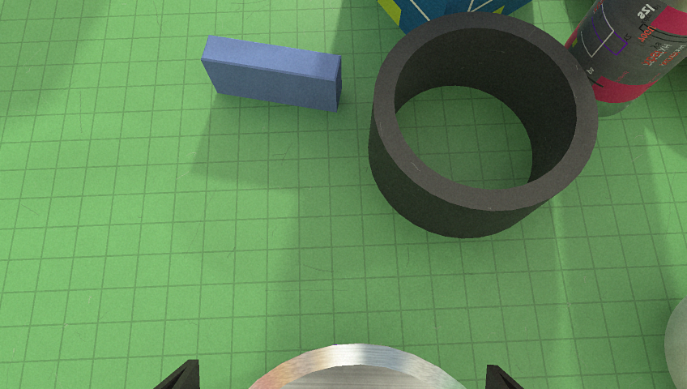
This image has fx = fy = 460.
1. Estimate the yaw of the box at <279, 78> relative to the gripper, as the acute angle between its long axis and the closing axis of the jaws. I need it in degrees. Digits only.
10
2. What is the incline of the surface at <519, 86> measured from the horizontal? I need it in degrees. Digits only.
90
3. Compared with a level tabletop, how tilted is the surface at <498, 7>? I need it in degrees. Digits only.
90
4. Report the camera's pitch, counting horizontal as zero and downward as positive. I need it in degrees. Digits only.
72
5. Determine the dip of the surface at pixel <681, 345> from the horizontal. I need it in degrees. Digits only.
78
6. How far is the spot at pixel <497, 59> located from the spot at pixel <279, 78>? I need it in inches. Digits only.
4
